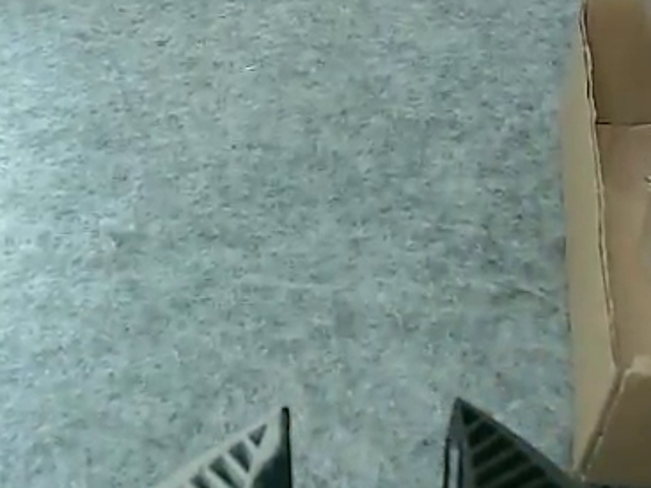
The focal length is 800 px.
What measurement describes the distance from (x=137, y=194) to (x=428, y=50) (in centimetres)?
13.7

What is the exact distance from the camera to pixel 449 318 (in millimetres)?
246

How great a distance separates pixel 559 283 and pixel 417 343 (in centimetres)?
5.1

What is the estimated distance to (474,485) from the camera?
0.110m

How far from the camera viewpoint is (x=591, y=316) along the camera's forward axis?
0.198 meters

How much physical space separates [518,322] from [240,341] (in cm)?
8.6

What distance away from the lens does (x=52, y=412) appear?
0.238 meters

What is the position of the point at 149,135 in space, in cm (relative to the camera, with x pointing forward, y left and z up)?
(32.3, 6.9, 4.2)

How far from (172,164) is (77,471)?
127 mm

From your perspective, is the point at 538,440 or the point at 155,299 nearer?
the point at 538,440

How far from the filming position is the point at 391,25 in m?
0.360

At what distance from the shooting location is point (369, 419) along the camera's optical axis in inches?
8.84

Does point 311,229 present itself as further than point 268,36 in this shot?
No

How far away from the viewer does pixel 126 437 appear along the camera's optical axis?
0.229 m

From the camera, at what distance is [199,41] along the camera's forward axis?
0.366m

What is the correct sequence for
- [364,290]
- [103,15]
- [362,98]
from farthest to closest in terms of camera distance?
[103,15] > [362,98] > [364,290]

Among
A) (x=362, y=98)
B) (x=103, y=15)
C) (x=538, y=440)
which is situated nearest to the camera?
(x=538, y=440)

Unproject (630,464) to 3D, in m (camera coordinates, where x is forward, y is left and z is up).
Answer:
(0.189, -0.075, -0.054)

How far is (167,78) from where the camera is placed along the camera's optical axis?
34.8cm

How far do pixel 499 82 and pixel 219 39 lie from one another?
0.413 feet

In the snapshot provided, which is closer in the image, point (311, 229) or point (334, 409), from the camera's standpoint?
point (334, 409)

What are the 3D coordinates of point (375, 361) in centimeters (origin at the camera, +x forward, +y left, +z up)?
(23.8, -1.5, -3.5)

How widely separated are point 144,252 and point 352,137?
0.090 metres
